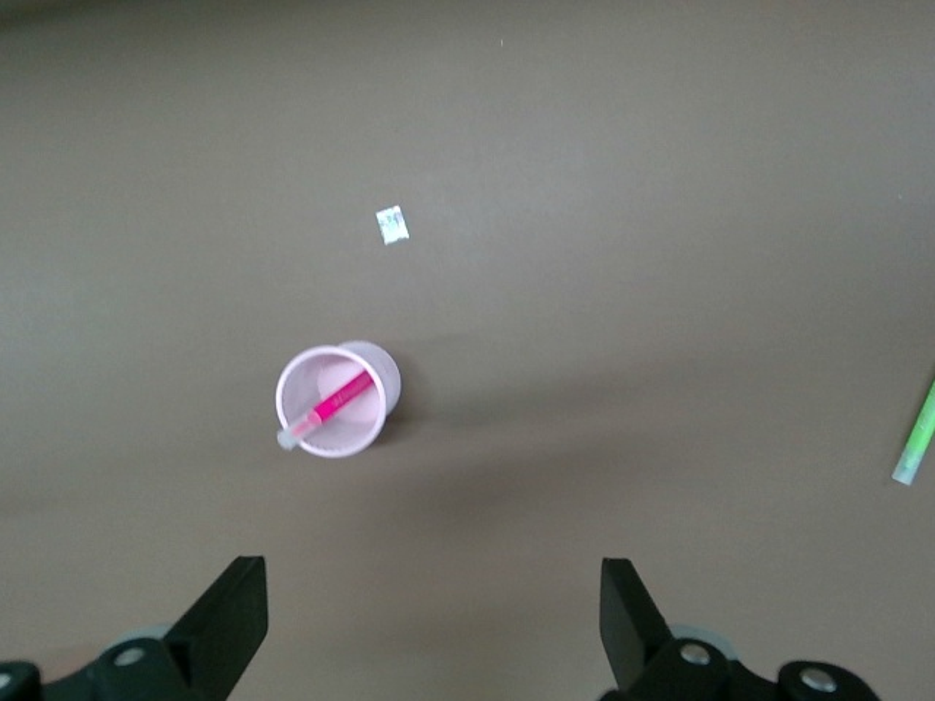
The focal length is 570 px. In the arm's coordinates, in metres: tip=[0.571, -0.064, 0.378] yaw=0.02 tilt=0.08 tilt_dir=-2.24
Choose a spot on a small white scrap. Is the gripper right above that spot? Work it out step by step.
Small white scrap: pixel (390, 219)
Spot straight below the gripper: (481, 363)
Error right in the picture ≈ -0.081 m
Error up in the picture ≈ 0.137 m
Picture right, in the arm's axes = (cos(yaw), sin(yaw)) = (cos(0.02), sin(0.02)) = (1.000, 0.020)
Picture up, in the arm's axes = (-sin(yaw), cos(yaw)) = (-0.020, 1.000)
Move = error right × picture right + error up × picture up = -0.081 × (1.000, 0.020) + 0.137 × (-0.020, 1.000) = (-0.084, 0.135) m
Goal = tip + move = (0.571, -0.064) + (-0.084, 0.135) = (0.487, 0.071) m
Length of the move = √((-0.084)² + 0.135²) = 0.159 m
Lined up (within 0.02 m)? 0.159 ≥ 0.02, so no
